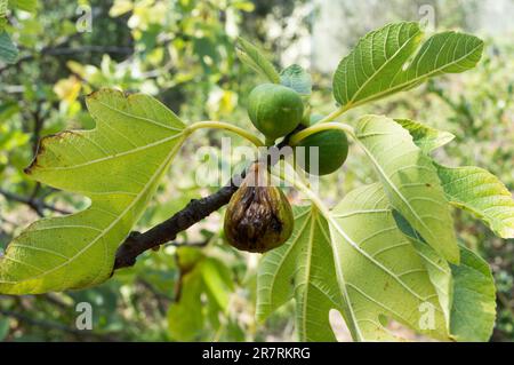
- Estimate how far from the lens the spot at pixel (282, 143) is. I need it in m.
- 0.512 m.
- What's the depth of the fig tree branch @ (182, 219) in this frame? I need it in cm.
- 47.9 cm.
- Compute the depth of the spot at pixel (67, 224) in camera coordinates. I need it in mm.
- 465 mm.
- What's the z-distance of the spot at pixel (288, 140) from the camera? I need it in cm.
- 51.1 cm.
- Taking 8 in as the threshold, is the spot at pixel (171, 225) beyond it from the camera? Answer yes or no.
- Yes.
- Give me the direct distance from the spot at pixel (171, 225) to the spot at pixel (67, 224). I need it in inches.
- 2.2 in.
